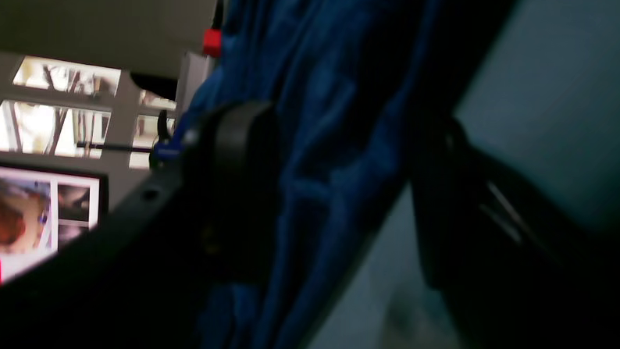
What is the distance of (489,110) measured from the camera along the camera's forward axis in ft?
0.339

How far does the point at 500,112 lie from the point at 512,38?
0.058 ft

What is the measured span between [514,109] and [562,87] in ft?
0.041

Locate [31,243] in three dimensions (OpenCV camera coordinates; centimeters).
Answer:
(-60.3, 14.7, 98.6)

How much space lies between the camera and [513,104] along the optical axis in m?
0.097

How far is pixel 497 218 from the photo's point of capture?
0.072 metres

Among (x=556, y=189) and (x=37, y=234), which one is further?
(x=37, y=234)

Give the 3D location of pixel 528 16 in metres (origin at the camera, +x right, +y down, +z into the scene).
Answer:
(0.051, -0.037, 0.094)

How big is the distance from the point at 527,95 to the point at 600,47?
1.8 cm

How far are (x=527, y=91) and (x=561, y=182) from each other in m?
0.022

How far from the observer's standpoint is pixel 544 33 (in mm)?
90

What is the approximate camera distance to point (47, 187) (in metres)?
0.932

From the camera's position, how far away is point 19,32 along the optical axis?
78.3cm

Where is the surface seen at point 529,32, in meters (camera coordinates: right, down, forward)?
(0.051, -0.033, 0.093)

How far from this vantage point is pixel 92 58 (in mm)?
820

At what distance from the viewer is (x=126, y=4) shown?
2.530ft

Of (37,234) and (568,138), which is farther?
(37,234)

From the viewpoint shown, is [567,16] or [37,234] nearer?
[567,16]

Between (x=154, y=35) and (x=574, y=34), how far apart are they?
2.746ft

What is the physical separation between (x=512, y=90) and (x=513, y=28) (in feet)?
0.050

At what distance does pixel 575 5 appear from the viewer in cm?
8.2
